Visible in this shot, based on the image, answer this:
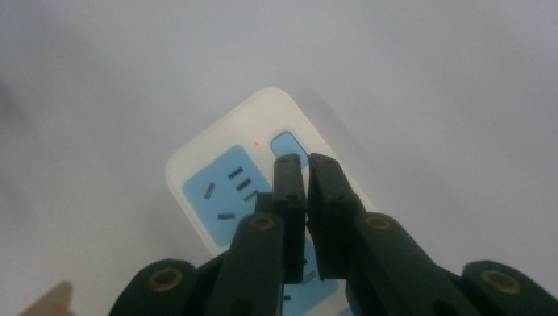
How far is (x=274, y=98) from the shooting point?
0.435ft

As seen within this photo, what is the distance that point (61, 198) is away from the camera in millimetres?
170

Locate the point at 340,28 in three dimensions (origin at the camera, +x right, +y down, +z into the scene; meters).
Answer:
(0.035, -0.073, 0.161)

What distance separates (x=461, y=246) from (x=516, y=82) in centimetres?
9.1

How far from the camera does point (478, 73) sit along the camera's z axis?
15.2 centimetres

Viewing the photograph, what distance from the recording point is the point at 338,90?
159 mm

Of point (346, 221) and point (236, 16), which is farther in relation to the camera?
point (236, 16)

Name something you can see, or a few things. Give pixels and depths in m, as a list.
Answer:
- blue switch [287,141]: 0.129 m
- strip [224,178]: 0.130 m

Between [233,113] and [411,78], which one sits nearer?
[233,113]

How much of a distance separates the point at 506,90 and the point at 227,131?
147mm

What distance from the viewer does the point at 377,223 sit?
6.9 cm

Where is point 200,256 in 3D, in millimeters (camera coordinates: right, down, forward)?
(-43, 55, 158)

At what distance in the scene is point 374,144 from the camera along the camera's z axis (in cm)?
15.5

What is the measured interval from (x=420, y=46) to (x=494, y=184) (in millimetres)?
83

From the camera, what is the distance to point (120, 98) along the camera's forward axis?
17.2 cm

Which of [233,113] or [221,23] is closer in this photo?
[233,113]

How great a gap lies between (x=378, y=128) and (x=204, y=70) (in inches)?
4.11

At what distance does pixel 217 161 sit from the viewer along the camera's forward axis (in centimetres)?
13.1
